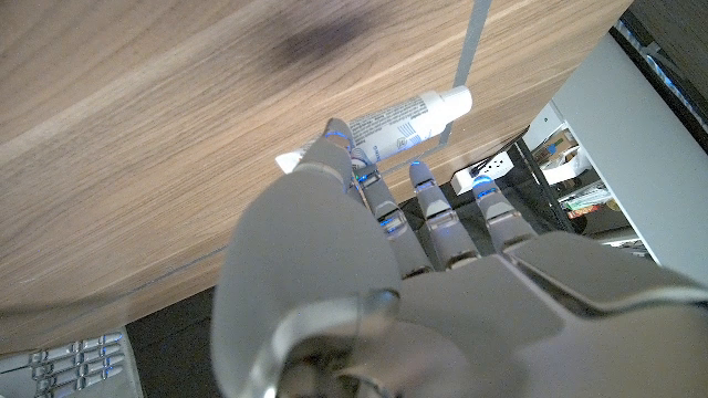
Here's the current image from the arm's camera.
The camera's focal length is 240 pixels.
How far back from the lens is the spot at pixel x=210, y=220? about 15.8in
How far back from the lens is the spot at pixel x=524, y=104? about 17.3in
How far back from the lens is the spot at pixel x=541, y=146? about 59.8in
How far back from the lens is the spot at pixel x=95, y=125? about 7.6in
